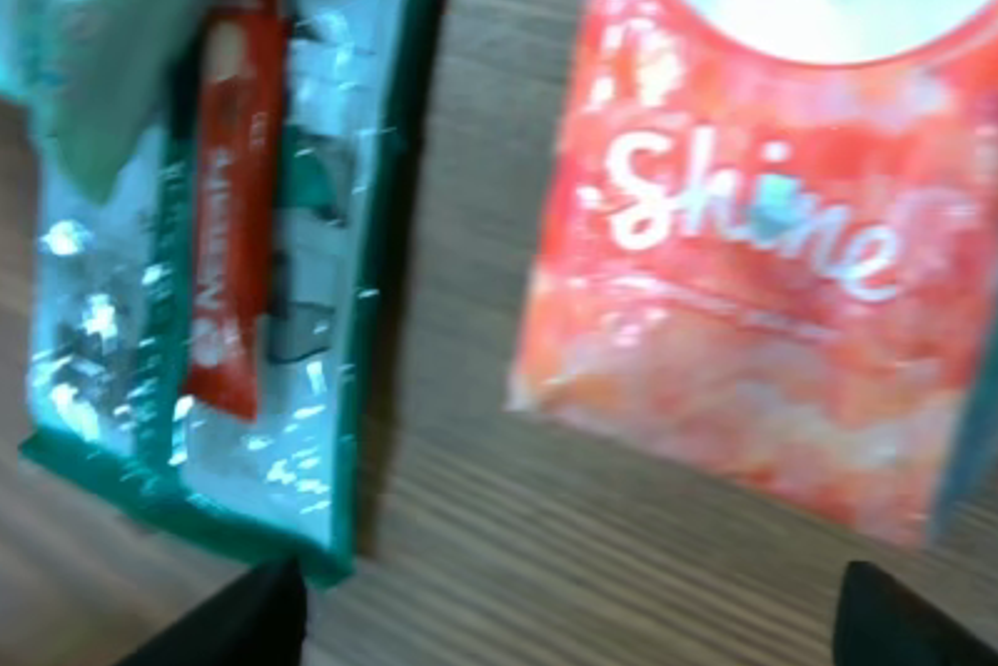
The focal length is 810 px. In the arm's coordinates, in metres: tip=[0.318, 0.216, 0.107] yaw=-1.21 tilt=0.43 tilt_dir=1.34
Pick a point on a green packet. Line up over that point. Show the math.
Green packet: pixel (240, 487)
Going straight down, the gripper lands at: (738, 358)
Offset right in the picture ≈ -0.155 m
Offset up in the picture ≈ -0.057 m
Picture right, in the arm's axes = (cos(yaw), sin(yaw)) = (cos(-1.21), sin(-1.21)) = (0.353, -0.936)
Picture up, in the arm's axes = (-sin(yaw), cos(yaw)) = (0.936, 0.353)
Move = offset right · picture right + offset up · picture up = -0.155 · (0.353, -0.936) + (-0.057) · (0.936, 0.353) = (-0.108, 0.125) m
New position = tip + move = (0.318, 0.216) + (-0.108, 0.125) = (0.210, 0.341) m
Length of the move = √((-0.108)² + 0.125²) = 0.165 m
Already lined up (within 0.02 m)? 0.165 ≥ 0.02, so no
